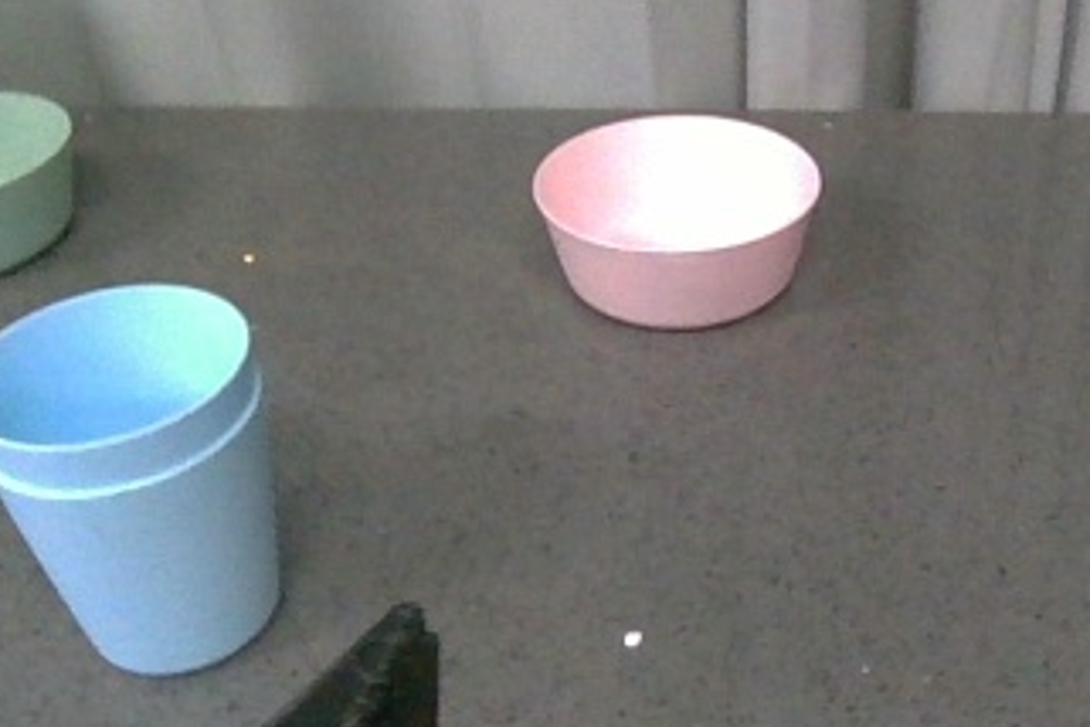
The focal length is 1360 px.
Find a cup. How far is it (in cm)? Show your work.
Location: (137, 569)
Edge pixels: (82, 295), (189, 671)
Size in the image = √((189 - 82)² + (671 - 295)²) = 391 px
Actual size ≈ 11.7 cm
Distance from the camera = focal length · actual size / size in the image = 1360 · 11.7 / 391 = 40.7 cm
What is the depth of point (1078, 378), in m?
0.534
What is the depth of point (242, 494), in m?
0.390
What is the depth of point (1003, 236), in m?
0.635
